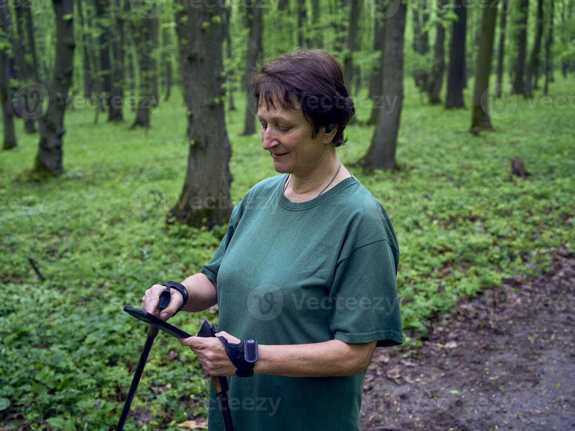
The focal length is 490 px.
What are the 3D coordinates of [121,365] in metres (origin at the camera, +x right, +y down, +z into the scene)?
(-1.44, 1.30, 4.23)

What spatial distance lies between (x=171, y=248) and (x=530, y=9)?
28.6 m

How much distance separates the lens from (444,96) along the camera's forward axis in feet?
89.8

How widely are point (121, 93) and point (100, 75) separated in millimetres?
1799

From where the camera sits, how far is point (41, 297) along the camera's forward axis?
5482mm

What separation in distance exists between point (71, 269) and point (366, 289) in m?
5.55

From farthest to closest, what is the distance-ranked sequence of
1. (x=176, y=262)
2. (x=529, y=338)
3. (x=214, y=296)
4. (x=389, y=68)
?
(x=389, y=68) > (x=176, y=262) > (x=529, y=338) > (x=214, y=296)

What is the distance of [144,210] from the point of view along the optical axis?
889cm

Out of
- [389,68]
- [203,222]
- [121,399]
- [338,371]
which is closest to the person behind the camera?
[338,371]

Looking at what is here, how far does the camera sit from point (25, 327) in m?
4.60

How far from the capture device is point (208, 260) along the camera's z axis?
21.4 feet

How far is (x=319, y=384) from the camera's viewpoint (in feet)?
5.97

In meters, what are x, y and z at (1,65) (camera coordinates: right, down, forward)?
(-9.22, -4.82, 15.80)

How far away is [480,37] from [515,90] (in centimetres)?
942

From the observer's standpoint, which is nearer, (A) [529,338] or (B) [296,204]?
(B) [296,204]

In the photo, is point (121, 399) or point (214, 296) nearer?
point (214, 296)

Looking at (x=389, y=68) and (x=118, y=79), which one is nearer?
(x=389, y=68)

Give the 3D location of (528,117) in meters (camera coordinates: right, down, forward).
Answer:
(8.73, -3.57, 17.50)

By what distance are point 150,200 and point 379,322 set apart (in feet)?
27.7

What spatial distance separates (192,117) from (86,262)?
2.72 metres

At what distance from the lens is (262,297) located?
1.81 meters

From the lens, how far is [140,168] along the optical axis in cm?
1348

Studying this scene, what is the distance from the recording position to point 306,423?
1.84 m
